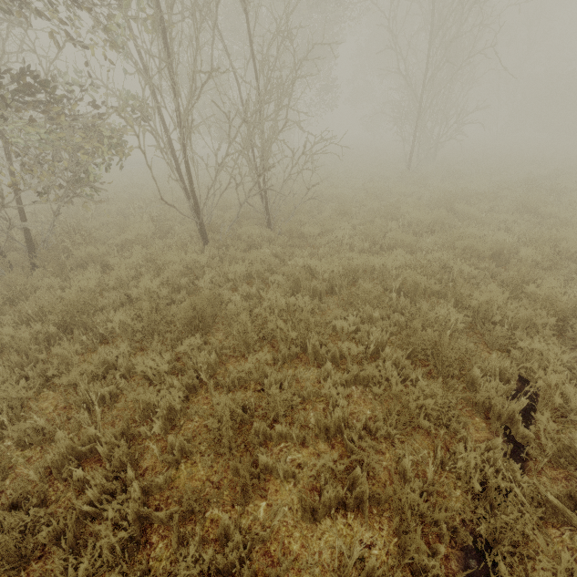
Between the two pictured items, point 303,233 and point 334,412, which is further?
point 303,233

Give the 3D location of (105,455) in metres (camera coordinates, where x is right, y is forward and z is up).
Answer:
(-1.81, 2.88, -1.65)

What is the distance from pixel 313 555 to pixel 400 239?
657 cm

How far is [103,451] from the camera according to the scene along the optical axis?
9.44 feet

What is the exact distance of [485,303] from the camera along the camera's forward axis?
4496mm

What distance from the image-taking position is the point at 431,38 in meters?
12.2

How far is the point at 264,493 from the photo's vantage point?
267 cm

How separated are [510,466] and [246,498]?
94.1 inches

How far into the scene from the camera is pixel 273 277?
579 cm

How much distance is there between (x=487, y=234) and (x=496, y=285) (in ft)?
9.62

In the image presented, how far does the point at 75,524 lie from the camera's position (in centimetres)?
248

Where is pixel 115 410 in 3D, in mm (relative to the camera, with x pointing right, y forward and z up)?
(-2053, 3451, -1448)

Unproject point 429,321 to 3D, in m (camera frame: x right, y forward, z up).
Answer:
(2.12, 4.38, -0.49)

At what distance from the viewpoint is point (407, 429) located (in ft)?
9.80

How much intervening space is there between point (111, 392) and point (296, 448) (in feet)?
7.89

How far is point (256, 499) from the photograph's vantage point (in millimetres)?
2688

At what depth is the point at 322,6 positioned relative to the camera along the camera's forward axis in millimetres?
13493

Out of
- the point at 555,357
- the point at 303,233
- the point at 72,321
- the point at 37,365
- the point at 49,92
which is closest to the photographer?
the point at 555,357

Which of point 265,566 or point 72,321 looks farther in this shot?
point 72,321

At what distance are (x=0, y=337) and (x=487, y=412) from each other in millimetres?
6450

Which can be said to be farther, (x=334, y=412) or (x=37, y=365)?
(x=37, y=365)

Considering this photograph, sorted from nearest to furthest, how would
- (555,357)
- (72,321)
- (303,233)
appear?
(555,357), (72,321), (303,233)
